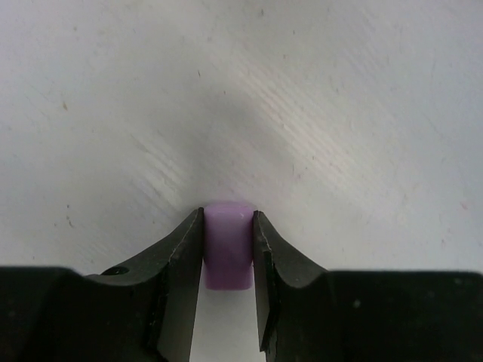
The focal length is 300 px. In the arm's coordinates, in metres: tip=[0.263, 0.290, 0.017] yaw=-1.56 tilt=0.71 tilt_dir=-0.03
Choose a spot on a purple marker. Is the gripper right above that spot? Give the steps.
Purple marker: at (229, 220)
Where the gripper would land: (229, 218)
Offset right in the image ≈ 0.000 m
Offset up in the image ≈ 0.003 m
Image right, in the arm's axes = (cos(yaw), sin(yaw)) = (cos(-1.56), sin(-1.56)) = (0.011, -1.000)
Image up, in the arm's axes = (-sin(yaw), cos(yaw)) = (1.000, 0.011)
Move = offset right · image right + offset up · image up = 0.000 · (0.011, -1.000) + 0.003 · (1.000, 0.011) = (0.003, 0.000) m
New position = tip + move = (0.263, 0.290) + (0.003, 0.000) = (0.266, 0.290) m
Length of the move = √(0.003² + 0.000²) = 0.003 m
Lined up (within 0.02 m)? 0.003 < 0.02, so yes
